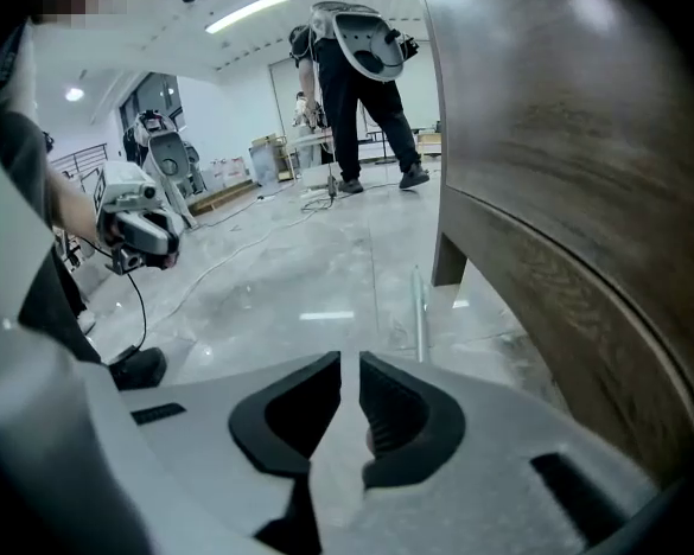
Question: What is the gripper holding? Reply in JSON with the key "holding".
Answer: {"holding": null}

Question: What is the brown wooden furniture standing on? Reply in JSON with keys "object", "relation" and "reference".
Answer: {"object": "brown wooden furniture", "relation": "on", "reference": "shiny floor"}

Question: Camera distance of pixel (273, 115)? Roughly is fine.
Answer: 9 feet

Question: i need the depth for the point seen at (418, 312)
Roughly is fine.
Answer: 1 foot

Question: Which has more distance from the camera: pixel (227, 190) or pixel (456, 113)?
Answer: pixel (227, 190)

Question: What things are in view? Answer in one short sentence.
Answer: Black gripper jaws, a brown wooden piece of furniture, people with hand-held devices and packs, cables, boxes and a shiny tiled floor are in view.

